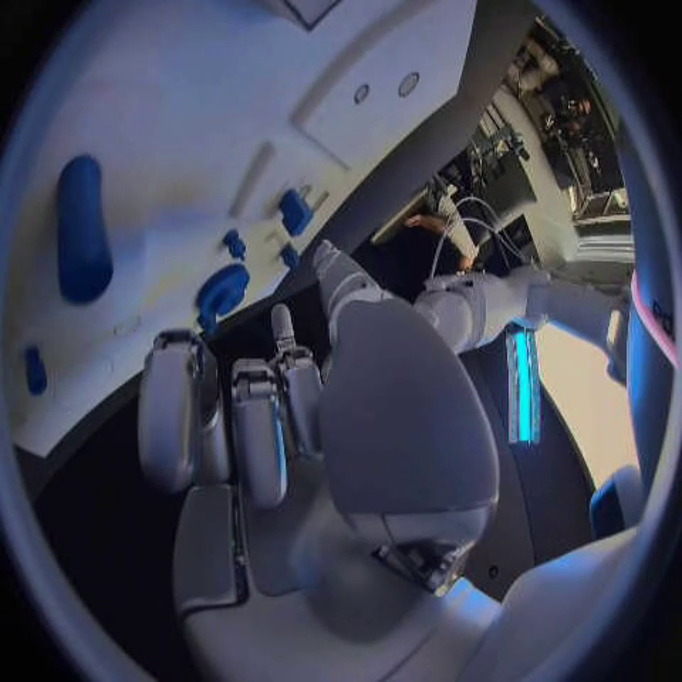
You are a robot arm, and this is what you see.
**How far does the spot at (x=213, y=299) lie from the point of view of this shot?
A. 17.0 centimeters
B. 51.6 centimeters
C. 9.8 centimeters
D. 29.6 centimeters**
A

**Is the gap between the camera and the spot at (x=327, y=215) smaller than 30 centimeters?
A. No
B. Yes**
B

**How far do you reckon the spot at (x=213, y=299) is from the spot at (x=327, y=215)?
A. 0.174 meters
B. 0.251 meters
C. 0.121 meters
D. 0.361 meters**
A

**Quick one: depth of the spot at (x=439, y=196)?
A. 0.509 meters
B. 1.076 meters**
B

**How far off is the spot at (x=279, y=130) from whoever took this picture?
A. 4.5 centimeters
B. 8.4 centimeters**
B

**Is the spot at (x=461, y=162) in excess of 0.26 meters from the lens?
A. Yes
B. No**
A

